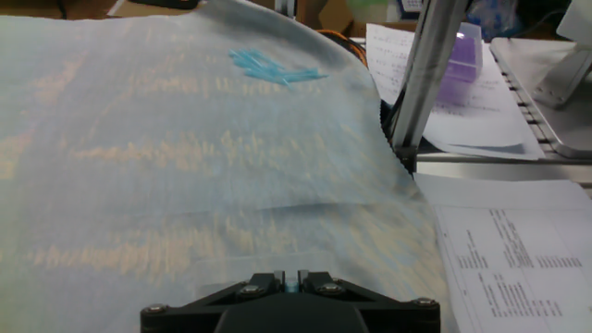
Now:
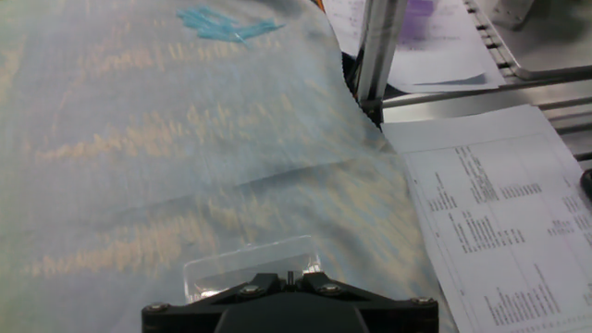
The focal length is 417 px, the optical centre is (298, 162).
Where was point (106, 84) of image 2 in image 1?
[151, 102]
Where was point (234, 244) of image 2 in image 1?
[245, 266]
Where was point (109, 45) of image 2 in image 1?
[161, 70]
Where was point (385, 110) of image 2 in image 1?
[418, 163]
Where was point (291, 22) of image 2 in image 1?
[334, 74]
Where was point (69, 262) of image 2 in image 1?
[75, 256]
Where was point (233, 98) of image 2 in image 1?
[268, 130]
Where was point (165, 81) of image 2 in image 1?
[206, 107]
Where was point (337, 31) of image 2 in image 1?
[378, 84]
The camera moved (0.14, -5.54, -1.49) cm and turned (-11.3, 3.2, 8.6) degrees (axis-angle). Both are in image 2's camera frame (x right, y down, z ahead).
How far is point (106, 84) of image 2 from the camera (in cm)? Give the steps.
Same point in image 1: (151, 102)
Lens distortion: small
With the camera's turn undone = (151, 102) rotated by (11.3, -3.2, -8.6) degrees = (103, 39)
Shift in y = 39 − 84 = -45 px
Pixels from centre = 39 − 162 = -123 px
Depth = (focal length × move down − pixels from centre × move ahead) / shift = (417 × (-5.54) − (-123) × (-1.49)) / (-45) = (-2310.18 − 183.27) / (-45) = -2493.45 / (-45) = 55.4 cm
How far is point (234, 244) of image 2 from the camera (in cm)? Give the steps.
Same point in image 1: (245, 266)
Lens distortion: small
With the camera's turn undone = (245, 266) rotated by (11.3, -3.2, -8.6) degrees = (233, 191)
Shift in y = 191 − 244 = -53 px
Pixels from centre = 191 − 162 = 29 px
Depth = (focal length × move down − pixels from centre × move ahead) / shift = (417 × (-5.54) − 29 × (-1.49)) / (-53) = (-2310.18 − (-43.21)) / (-53) = -2266.97 / (-53) = 42.8 cm
